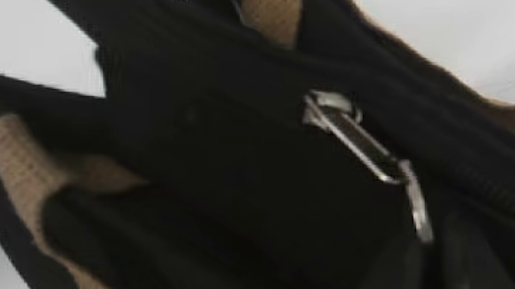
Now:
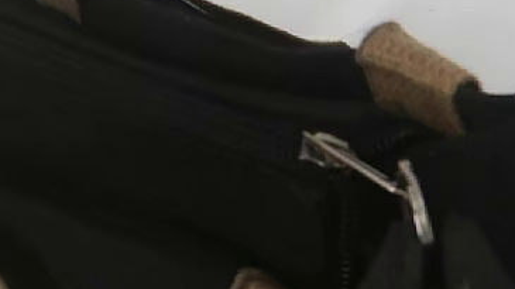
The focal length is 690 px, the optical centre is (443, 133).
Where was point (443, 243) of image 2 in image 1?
on the gripper
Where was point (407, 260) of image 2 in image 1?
on the gripper
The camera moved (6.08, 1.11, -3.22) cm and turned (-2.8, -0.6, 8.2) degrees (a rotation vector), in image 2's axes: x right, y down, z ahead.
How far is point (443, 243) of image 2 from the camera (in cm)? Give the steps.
Match in image 1: it moves with the camera, so can't triangulate
Estimated depth: about 10.8 cm
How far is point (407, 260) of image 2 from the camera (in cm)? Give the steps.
Match in image 1: it moves with the camera, so can't triangulate
Estimated depth: about 10.1 cm
